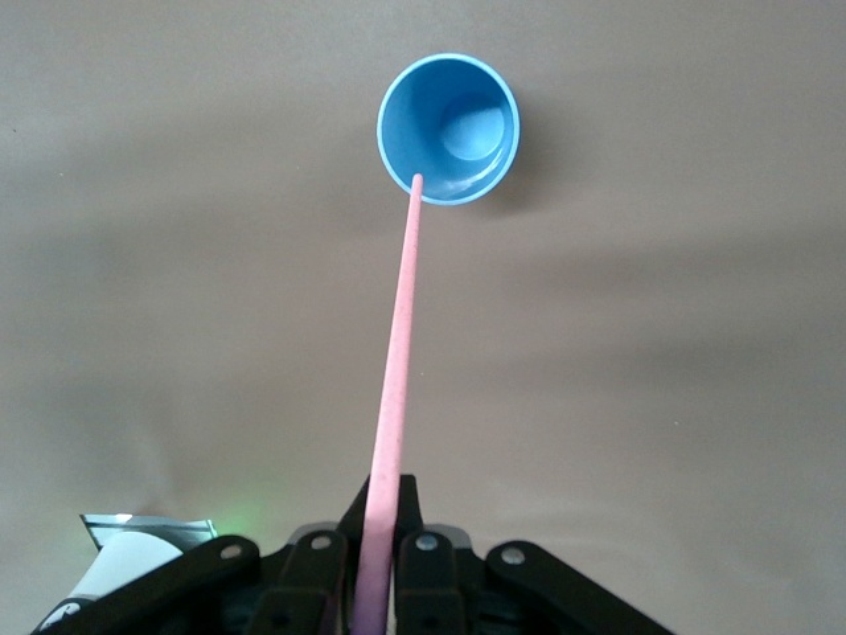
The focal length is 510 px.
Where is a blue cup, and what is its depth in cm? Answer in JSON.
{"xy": [447, 126], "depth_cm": 37.2}
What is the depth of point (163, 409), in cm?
54.3
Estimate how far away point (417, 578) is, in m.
0.10
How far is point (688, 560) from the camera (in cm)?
47.7
